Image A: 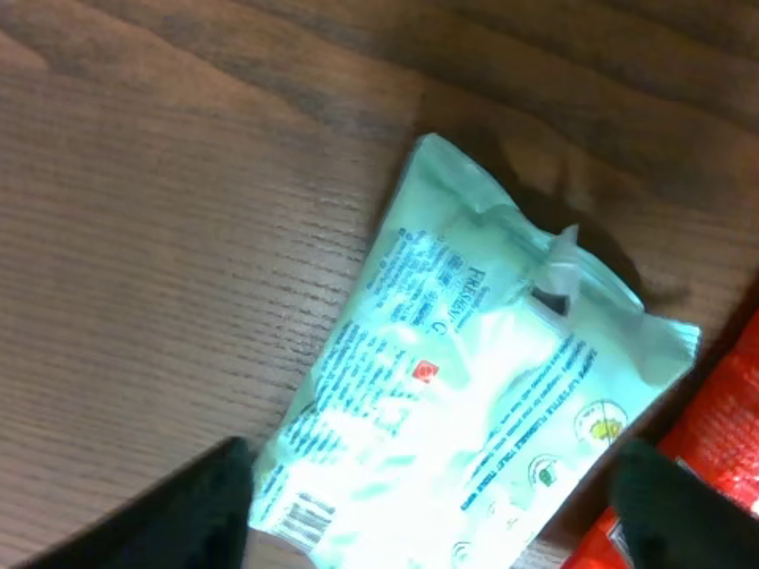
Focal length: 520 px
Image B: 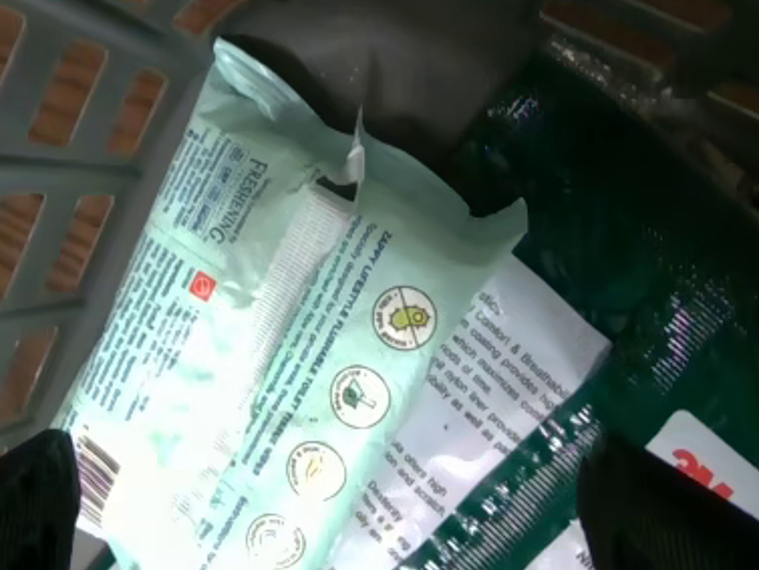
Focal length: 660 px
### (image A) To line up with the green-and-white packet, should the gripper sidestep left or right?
right

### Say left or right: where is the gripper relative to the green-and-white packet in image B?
right

